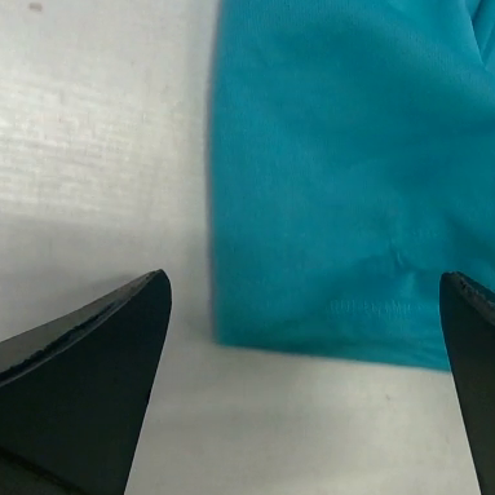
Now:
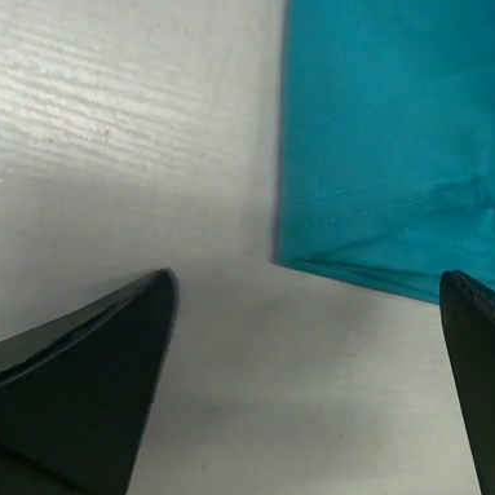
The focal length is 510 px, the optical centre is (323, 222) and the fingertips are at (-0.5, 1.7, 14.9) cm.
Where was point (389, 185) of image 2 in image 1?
[315, 262]
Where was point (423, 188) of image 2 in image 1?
[345, 262]
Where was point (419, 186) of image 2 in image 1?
[344, 260]
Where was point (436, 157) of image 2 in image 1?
[354, 233]
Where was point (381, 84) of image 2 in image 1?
[302, 175]
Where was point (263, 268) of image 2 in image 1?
[203, 342]
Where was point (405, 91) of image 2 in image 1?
[325, 178]
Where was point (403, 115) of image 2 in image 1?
[325, 200]
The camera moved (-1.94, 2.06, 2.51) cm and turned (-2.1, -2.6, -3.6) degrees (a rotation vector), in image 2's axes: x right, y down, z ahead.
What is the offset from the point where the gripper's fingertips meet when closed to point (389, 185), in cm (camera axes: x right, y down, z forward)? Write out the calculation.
Same point in image 1: (315, 262)
Lens distortion: small
Without the rotation = (315, 262) rotated by (2.1, 2.6, 3.6) degrees = (336, 243)
Shift in y = 243 - 185 = 58 px
Pixels from centre = 243 - 222 = 21 px
Depth = (focal length * move down - pixels from centre * move ahead) / shift = (510 * 2.06 - 21 * 2.51) / 58 = (1050.6 - 52.71) / 58 = 997.89 / 58 = 17.2 cm
Right of the camera = (x - centre x) * depth / focal length = (389 - 323) * 17.2 / 510 = 2.2 cm
Down from the camera = (y - centre y) * depth / focal length = (185 - 222) * 17.2 / 510 = -1.2 cm
Offset = (right, down, depth) - fingertips = (2.2, -1.2, 17.2) - (-0.5, 1.7, 14.9) = (2.7, -2.9, 2.3) cm
Would closing now pinch that exact spot? no
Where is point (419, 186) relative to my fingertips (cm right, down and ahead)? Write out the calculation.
Same point in image 1: (344, 260)
Lens distortion: small
Without the rotation = (344, 260) rotated by (2.1, 2.6, 3.6) degrees = (365, 243)
Shift in y = 243 - 186 = 57 px
Pixels from centre = 243 - 222 = 21 px
Depth = (focal length * move down - pixels from centre * move ahead) / shift = (510 * 2.06 - 21 * 2.51) / 57 = (1050.6 - 52.71) / 57 = 997.89 / 57 = 17.5 cm
Right of the camera = (x - centre x) * depth / focal length = (419 - 323) * 17.5 / 510 = 3.3 cm
Down from the camera = (y - centre y) * depth / focal length = (186 - 222) * 17.5 / 510 = -1.2 cm
Offset = (right, down, depth) - fingertips = (3.3, -1.2, 17.5) - (-0.5, 1.7, 14.9) = (3.8, -2.9, 2.6) cm
Would closing now pinch that exact spot? no
